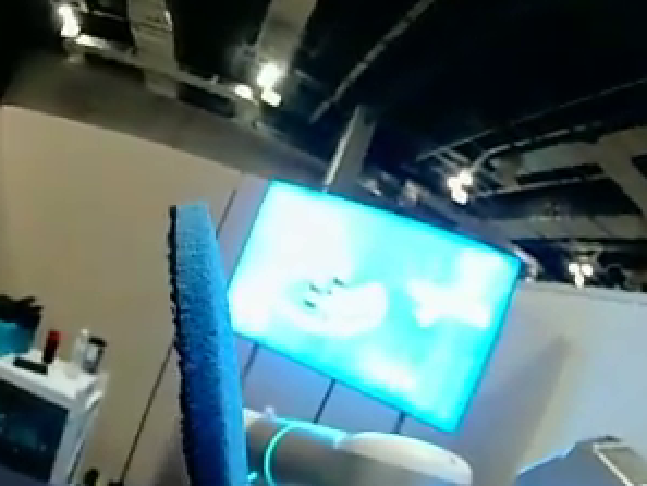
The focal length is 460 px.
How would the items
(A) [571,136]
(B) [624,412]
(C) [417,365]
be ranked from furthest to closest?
(A) [571,136] > (B) [624,412] > (C) [417,365]

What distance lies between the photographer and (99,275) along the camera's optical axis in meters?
2.179

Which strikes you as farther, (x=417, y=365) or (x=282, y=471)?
(x=417, y=365)

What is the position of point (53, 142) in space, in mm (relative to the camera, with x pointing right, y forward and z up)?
(-1478, 2258, 640)

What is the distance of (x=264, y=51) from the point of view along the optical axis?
196.62 inches

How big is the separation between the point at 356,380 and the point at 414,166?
17.310ft

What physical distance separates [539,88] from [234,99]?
3.838 m

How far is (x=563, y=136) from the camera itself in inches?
181.76

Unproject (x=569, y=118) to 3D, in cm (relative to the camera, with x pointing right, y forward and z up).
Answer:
(263.8, 430.4, 142.1)

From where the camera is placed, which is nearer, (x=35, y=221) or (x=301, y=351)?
(x=301, y=351)

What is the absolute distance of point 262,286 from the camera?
183.9cm

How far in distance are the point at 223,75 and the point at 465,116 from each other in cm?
303.0

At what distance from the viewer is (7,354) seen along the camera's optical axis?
1575 millimetres

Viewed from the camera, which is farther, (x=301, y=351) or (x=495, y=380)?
(x=495, y=380)

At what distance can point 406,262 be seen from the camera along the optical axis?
1.647m

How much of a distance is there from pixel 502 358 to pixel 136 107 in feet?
18.449

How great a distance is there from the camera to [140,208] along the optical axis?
224.7 cm

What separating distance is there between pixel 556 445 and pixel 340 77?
4.306 meters

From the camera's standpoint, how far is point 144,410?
2098mm

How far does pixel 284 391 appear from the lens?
2.174 meters

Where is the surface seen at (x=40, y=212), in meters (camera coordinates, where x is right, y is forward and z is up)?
(-1.525, 2.192, 0.231)

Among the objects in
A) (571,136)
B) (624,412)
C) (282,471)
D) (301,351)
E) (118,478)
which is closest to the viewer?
(282,471)

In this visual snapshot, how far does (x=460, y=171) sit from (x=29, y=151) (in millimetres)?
5324
